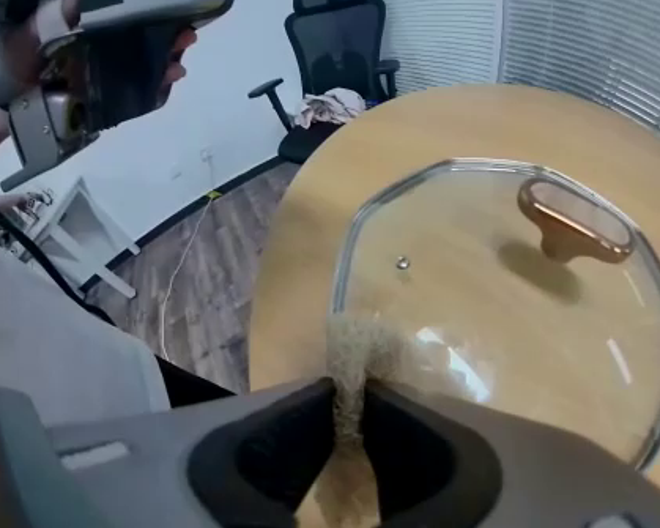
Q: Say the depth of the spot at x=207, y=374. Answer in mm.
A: 962 millimetres
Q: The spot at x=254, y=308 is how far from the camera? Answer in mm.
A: 190 millimetres
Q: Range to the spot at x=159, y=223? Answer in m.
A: 1.744 metres
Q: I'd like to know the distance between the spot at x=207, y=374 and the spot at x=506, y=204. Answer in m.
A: 1.190 metres
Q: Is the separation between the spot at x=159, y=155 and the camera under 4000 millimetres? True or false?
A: true
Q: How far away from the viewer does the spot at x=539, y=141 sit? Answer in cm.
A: 25.4 centimetres
